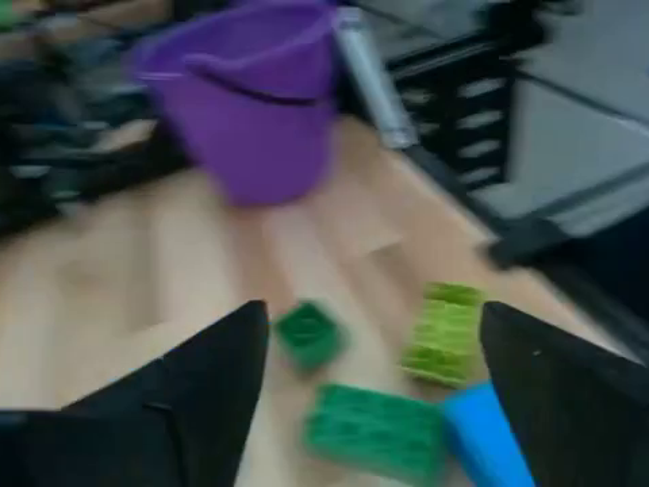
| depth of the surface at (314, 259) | 329mm |
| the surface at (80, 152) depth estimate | 528mm |
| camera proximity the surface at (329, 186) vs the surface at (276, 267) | the surface at (276, 267) |
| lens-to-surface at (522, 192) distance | 1629mm |
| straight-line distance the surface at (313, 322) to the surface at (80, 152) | 422mm |
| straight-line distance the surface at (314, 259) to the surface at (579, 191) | 1577mm |
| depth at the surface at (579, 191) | 1573mm |
